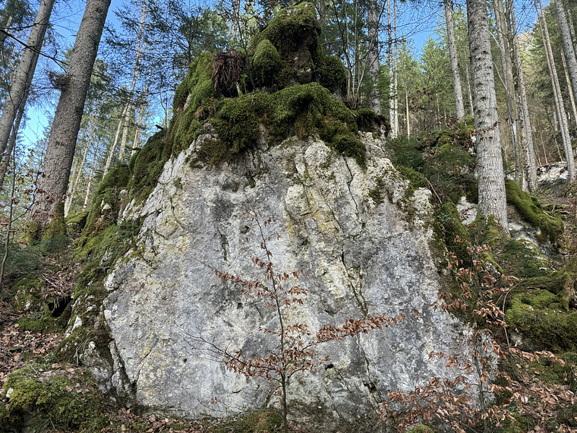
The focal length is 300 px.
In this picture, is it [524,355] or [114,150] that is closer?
[524,355]

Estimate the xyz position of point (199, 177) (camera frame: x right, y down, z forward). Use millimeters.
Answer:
(-1546, -677, 5219)

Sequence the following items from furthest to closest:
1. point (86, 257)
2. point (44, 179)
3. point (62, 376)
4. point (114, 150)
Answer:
point (114, 150), point (44, 179), point (86, 257), point (62, 376)

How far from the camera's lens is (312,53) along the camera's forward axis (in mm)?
6641

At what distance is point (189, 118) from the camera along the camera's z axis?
6.20 meters

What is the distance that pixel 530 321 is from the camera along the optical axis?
4227 millimetres

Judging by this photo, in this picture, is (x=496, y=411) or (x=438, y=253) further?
(x=438, y=253)

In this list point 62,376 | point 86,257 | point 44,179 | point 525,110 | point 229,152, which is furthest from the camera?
point 525,110

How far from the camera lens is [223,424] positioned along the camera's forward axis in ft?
13.0

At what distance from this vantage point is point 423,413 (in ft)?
10.6

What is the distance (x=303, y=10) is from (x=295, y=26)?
46 cm

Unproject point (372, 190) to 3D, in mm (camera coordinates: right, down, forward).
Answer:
(1327, -414, 4766)

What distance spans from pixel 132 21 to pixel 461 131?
10685mm

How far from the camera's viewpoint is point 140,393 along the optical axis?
420 centimetres

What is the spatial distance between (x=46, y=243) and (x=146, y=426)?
5.49 metres

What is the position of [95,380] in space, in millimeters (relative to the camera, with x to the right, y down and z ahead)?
(-2676, 2277, 4172)

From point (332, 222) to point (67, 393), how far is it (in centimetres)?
412

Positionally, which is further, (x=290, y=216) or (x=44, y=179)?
(x=44, y=179)

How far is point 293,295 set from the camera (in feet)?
14.7

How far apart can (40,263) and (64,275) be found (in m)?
0.67

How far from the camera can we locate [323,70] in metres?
6.55

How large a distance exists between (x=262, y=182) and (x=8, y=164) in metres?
4.37

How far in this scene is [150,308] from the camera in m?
4.62
